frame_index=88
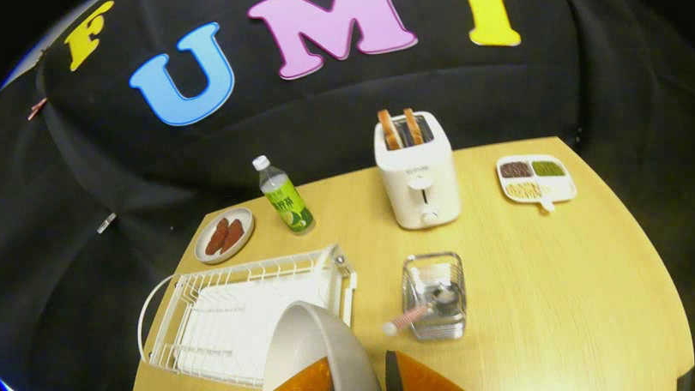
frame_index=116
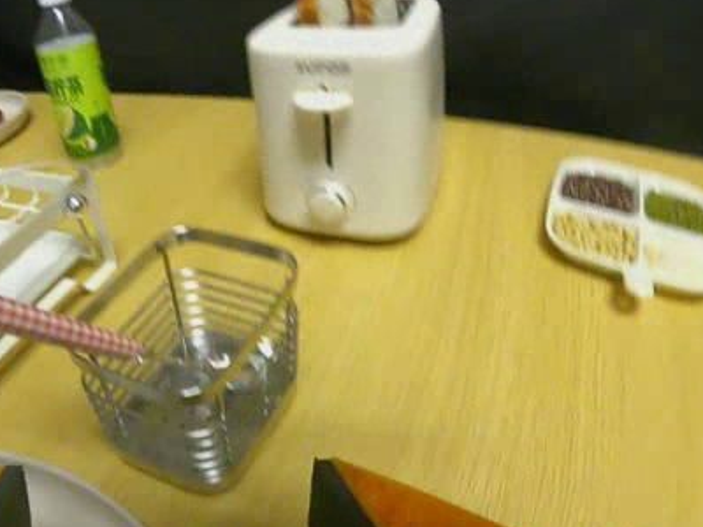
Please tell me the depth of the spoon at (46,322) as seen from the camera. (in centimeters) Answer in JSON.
{"value_cm": 17.7}
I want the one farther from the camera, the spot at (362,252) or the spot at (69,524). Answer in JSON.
{"value": "spot at (362,252)"}
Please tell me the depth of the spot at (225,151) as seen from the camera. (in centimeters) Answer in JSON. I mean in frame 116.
{"value_cm": 55.4}
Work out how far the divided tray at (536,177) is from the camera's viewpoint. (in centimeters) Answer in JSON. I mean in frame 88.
{"value_cm": 49.3}
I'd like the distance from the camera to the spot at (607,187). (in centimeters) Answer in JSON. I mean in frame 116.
{"value_cm": 47.7}
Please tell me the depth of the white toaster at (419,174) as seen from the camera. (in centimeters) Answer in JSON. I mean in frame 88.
{"value_cm": 42.4}
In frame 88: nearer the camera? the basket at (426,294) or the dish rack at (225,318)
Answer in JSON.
{"value": "basket"}
